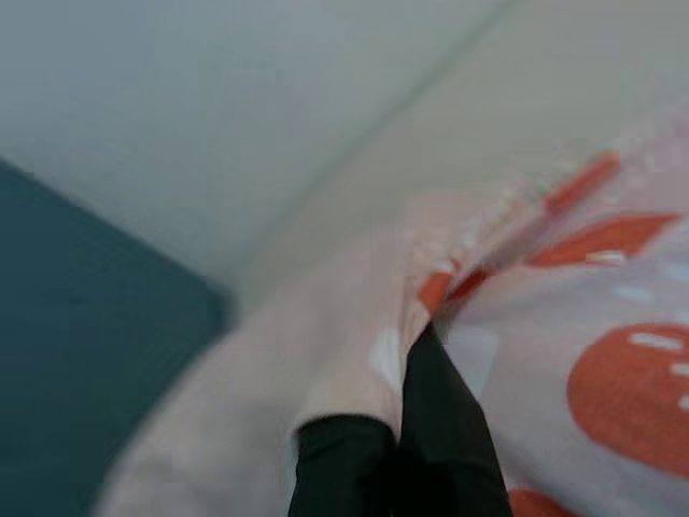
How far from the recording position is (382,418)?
0.064m

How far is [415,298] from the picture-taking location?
0.278 ft

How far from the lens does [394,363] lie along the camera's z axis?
7.0 centimetres

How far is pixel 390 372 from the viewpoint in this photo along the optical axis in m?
0.069

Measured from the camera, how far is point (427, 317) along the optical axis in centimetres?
8.1

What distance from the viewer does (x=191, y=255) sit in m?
0.828

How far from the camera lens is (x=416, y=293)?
3.41 inches

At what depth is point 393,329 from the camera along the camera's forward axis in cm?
7.6
